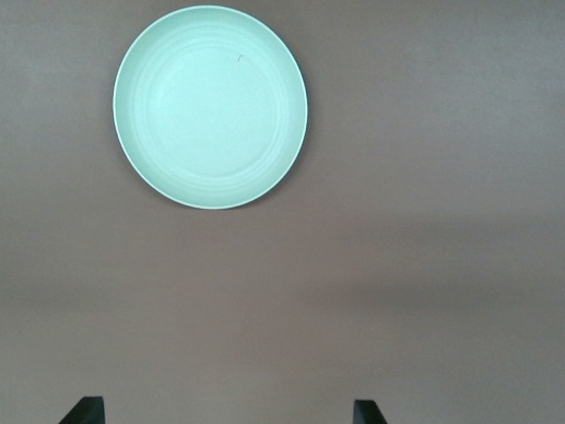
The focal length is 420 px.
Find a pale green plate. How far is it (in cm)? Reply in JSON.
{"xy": [210, 99], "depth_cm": 50.6}
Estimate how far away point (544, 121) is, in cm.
51.9
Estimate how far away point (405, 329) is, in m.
0.594
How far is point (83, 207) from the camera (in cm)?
54.6
